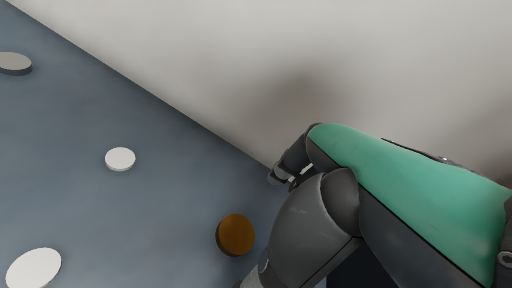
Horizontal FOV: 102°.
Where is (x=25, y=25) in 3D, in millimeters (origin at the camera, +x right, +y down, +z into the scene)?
(-288, -148, 261)

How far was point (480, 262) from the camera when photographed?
0.050 meters

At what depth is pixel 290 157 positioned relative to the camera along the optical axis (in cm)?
18.7

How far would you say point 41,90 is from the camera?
0.729ft

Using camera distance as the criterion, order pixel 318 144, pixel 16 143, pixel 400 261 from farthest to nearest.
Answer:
pixel 16 143 → pixel 318 144 → pixel 400 261

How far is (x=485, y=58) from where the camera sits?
17.2 cm

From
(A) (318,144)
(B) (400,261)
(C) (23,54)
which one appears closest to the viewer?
(B) (400,261)

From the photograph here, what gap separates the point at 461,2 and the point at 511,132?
0.450 ft

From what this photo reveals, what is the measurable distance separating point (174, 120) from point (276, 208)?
182 millimetres

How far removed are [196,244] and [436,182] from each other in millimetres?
201

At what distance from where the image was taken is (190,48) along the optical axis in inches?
9.42

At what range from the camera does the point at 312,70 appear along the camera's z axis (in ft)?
0.709

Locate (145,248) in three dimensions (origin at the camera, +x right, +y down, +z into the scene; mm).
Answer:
(-97, 92, 183)

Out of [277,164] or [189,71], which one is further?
[189,71]

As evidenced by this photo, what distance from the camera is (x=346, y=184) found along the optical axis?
0.088m

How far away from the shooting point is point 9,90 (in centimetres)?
20.7

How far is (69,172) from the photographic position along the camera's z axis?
0.190 metres

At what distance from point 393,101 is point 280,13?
0.141 metres

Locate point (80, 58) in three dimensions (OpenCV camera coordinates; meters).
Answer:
(-0.228, -0.111, 0.272)

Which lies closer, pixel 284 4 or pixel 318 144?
pixel 318 144

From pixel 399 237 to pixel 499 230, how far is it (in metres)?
0.022

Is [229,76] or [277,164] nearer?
[277,164]

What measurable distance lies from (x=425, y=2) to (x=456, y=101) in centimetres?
9.6
